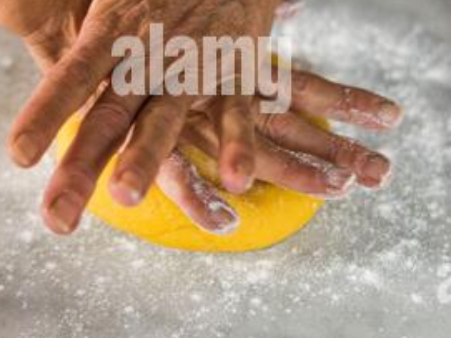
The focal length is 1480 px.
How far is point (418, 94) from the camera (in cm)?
89.6
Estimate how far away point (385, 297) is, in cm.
78.3
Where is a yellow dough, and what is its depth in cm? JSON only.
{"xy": [178, 228], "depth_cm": 78.7}
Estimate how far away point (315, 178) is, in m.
0.779
